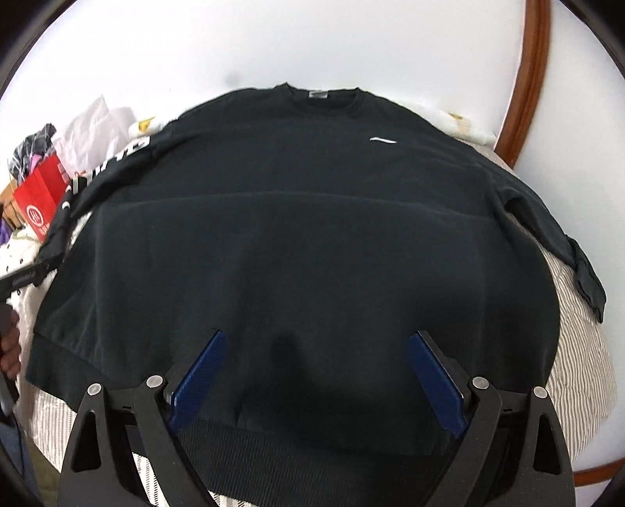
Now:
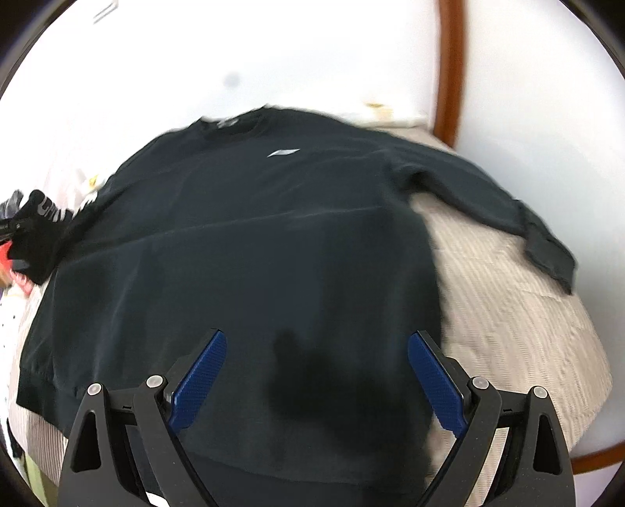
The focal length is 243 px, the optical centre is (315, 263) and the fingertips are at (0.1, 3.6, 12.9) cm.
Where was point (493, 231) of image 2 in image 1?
[555, 259]
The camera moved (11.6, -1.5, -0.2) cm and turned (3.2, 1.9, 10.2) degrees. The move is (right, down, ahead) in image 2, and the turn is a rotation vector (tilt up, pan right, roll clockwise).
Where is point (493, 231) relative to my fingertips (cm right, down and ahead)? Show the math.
Match in image 1: (555, 259)
Lens distortion: too large to triangulate
Depth ≈ 22.0 cm
Right of the camera ≈ 20.2 cm
Down from the camera ≈ -3.6 cm
From the fingertips = (right, down, depth) - fingertips = (20.2, -3.6, 22.0) - (0.1, 3.6, 12.9) = (20.1, -7.2, 9.1) cm
Between the fingers? no
